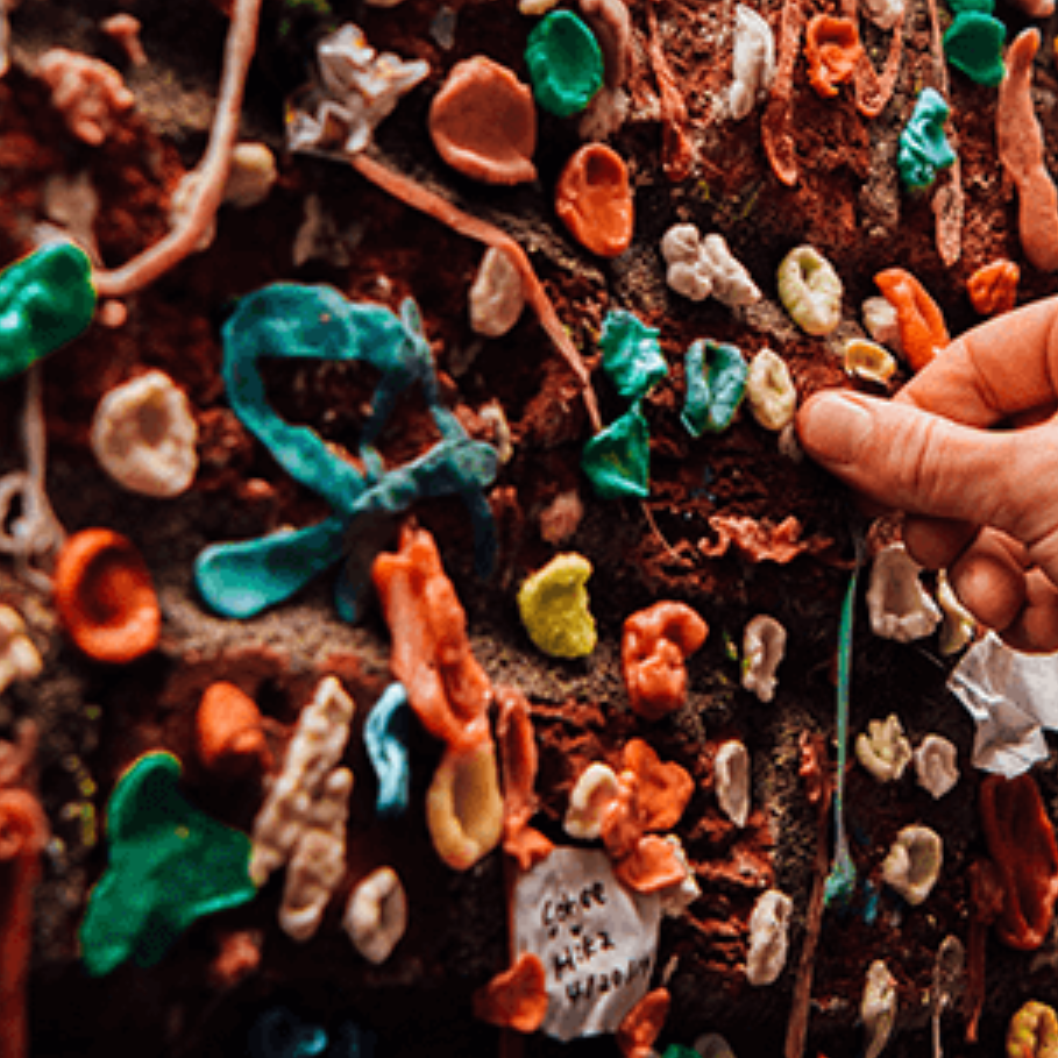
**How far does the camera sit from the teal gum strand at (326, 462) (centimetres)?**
Approx. 43.1 centimetres.

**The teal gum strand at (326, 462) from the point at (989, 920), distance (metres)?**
Approx. 0.241 metres.

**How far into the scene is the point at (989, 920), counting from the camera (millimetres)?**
Approx. 564 millimetres.

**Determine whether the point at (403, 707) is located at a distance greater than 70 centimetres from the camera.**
No.

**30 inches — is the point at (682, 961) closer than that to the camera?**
Yes.

